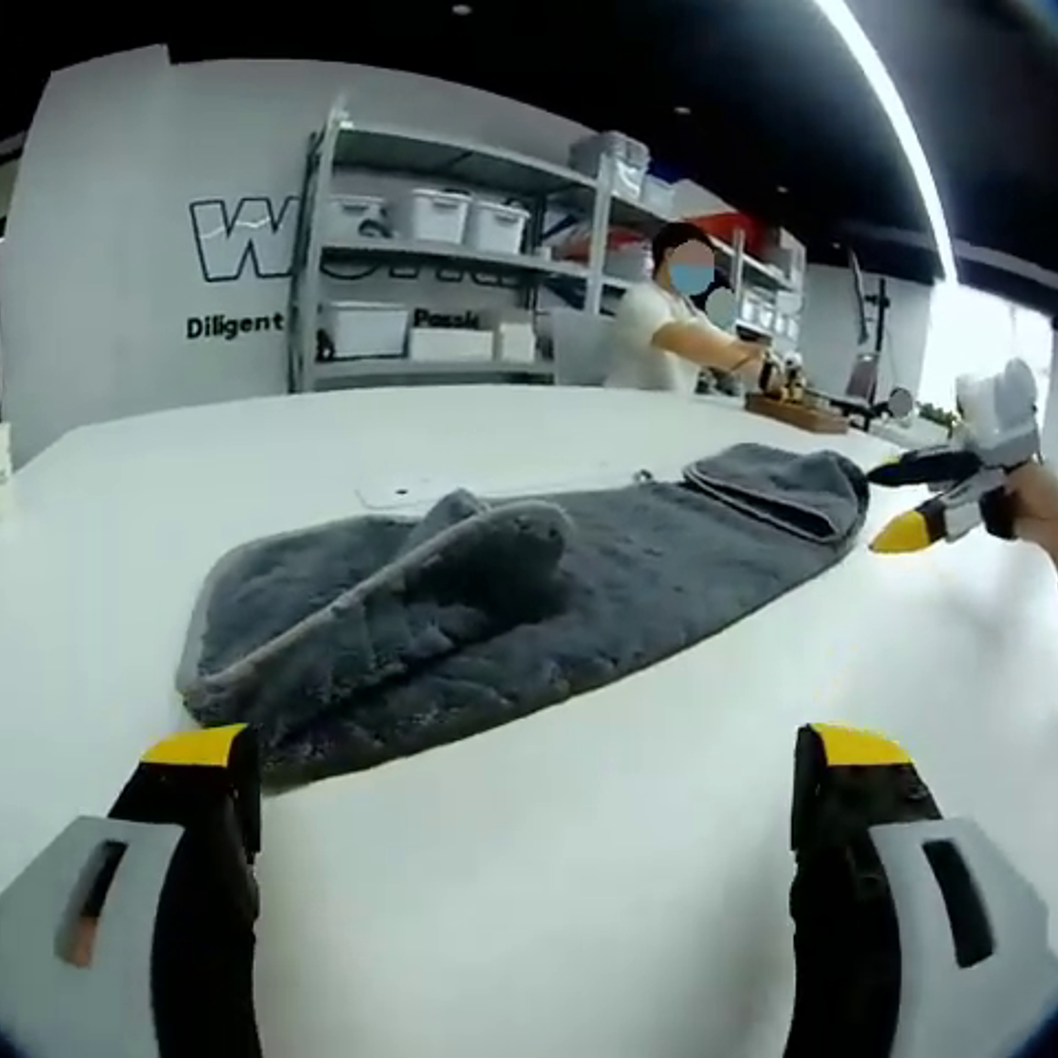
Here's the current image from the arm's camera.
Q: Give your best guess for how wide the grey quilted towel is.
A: Roughly 8.4 cm.
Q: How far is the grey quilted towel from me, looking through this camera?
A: Roughly 15.4 cm.
